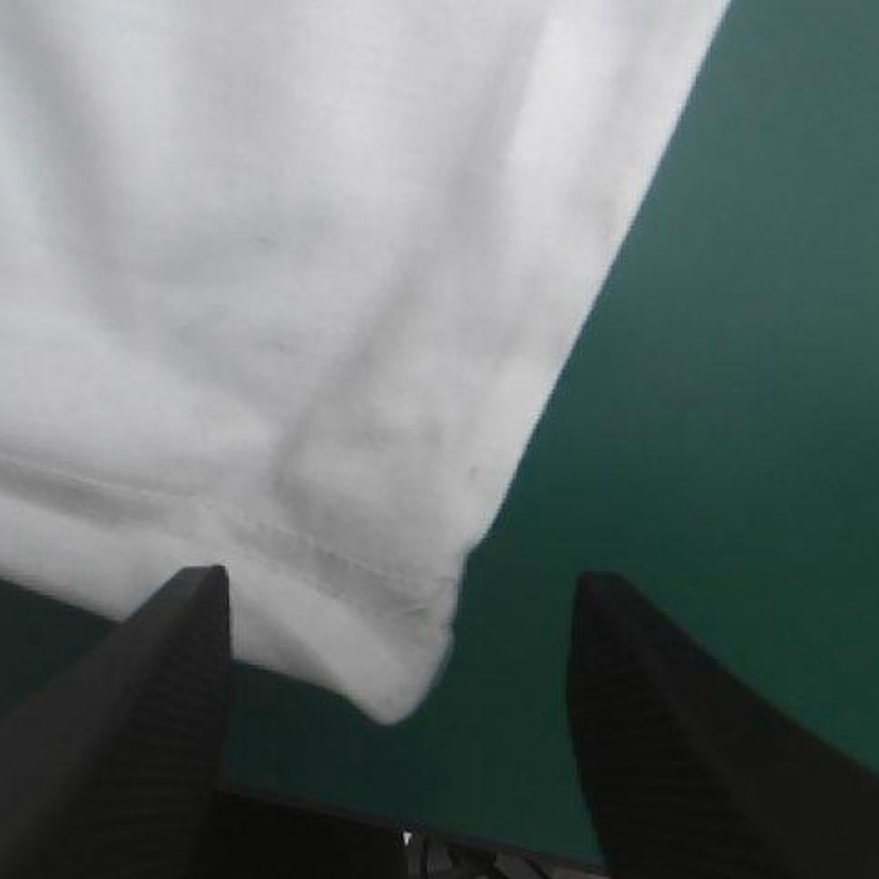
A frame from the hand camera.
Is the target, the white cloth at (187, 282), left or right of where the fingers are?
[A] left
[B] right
[A] left
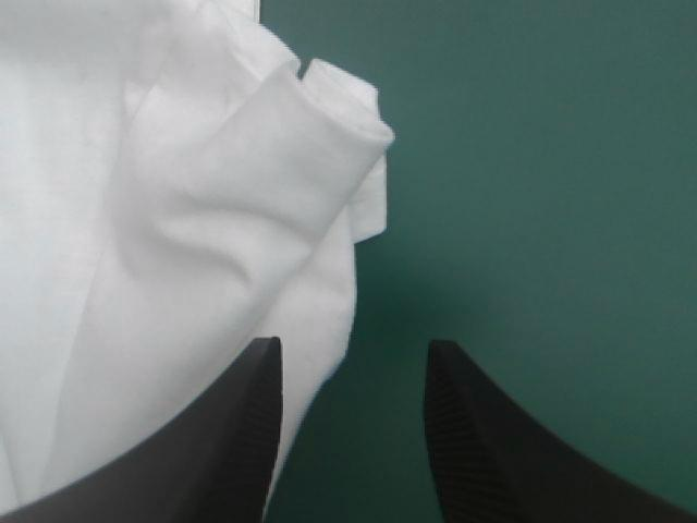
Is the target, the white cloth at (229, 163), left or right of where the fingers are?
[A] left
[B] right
[A] left
